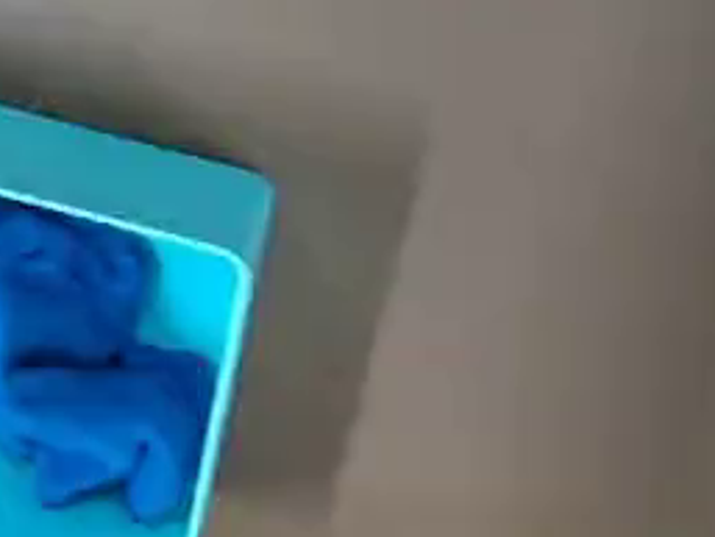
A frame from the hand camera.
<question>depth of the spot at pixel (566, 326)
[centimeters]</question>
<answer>Roughly 57.1 cm</answer>
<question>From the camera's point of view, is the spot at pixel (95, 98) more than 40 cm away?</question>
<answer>Yes</answer>
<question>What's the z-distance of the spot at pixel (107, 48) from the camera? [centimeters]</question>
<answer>Roughly 53.5 cm</answer>
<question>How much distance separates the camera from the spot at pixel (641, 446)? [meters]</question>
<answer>Roughly 0.598 m</answer>
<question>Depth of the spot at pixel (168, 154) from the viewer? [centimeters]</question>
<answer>Roughly 55.2 cm</answer>
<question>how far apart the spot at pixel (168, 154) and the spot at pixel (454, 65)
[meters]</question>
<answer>Roughly 0.154 m</answer>
